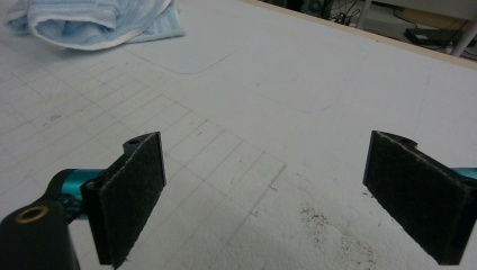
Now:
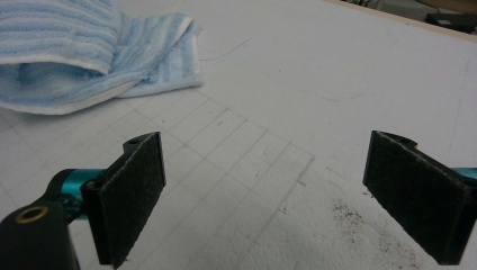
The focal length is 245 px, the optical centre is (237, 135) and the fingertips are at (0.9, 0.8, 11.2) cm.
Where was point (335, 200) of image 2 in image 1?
[303, 204]
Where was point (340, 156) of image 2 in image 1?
[310, 164]
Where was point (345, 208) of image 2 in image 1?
[312, 211]
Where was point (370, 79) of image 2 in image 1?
[341, 92]
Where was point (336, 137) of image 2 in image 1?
[307, 146]
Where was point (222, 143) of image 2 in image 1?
[200, 152]
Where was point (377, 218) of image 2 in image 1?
[340, 220]
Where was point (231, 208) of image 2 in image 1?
[206, 212]
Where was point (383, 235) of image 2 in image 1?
[345, 235]
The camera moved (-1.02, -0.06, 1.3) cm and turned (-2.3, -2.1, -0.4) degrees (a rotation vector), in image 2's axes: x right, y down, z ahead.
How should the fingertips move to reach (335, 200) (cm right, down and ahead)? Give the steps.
Same point in image 1: (303, 204)
Lens distortion: small
Without the rotation = (303, 204) rotated by (2.3, 2.1, 0.4) degrees = (312, 195)
Shift in x = 312 - 335 = -23 px
Pixels from centre = 312 - 237 = 75 px
Depth = (focal length · move right - pixels from centre · move ahead) / shift = (245 · (-1.02) - 75 · 1.3) / (-23) = (-249.9 - 97.5) / (-23) = -347.4 / (-23) = 15.1 cm
Right of the camera = (x - centre x) · depth / focal length = (335 - 237) · 15.1 / 245 = 6.0 cm
Down from the camera = (y - centre y) · depth / focal length = (200 - 135) · 15.1 / 245 = 4.0 cm
From the fingertips = (right, down, depth) - fingertips = (6.0, 4.0, 15.1) - (0.9, 0.8, 11.2) = (5.1, 3.2, 3.9) cm
Would closing now pinch that exact spot? no
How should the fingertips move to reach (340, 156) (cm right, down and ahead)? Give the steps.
Same point in image 1: (310, 164)
Lens distortion: small
Without the rotation = (310, 164) rotated by (2.3, 2.1, 0.4) degrees = (319, 155)
Shift in x = 319 - 340 = -21 px
Pixels from centre = 319 - 237 = 82 px
Depth = (focal length · move right - pixels from centre · move ahead) / shift = (245 · (-1.02) - 82 · 1.3) / (-21) = (-249.9 - 106.6) / (-21) = -356.5 / (-21) = 17.0 cm
Right of the camera = (x - centre x) · depth / focal length = (340 - 237) · 17.0 / 245 = 7.1 cm
Down from the camera = (y - centre y) · depth / focal length = (156 - 135) · 17.0 / 245 = 1.5 cm
From the fingertips = (right, down, depth) - fingertips = (7.1, 1.5, 17.0) - (0.9, 0.8, 11.2) = (6.2, 0.7, 5.8) cm
Would closing now pinch that exact spot? no
